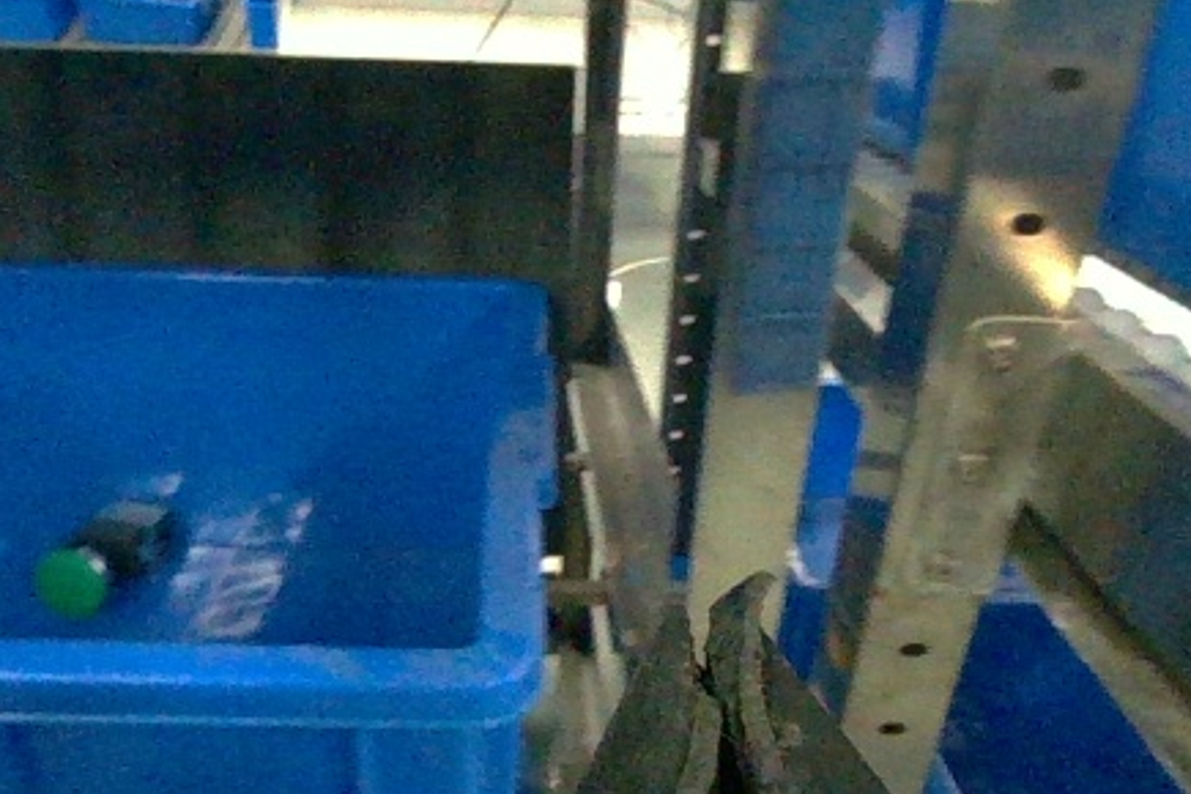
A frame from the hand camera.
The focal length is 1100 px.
Looking at the picture, what's the actual width of the green button near 72,573?
A: 1.9 centimeters B: 3.6 centimeters
Answer: B
How far away from the viewer does the green button near 72,573 sit?
A: 9.0 centimeters B: 16.5 centimeters C: 55.0 centimeters D: 30.1 centimeters
Answer: C
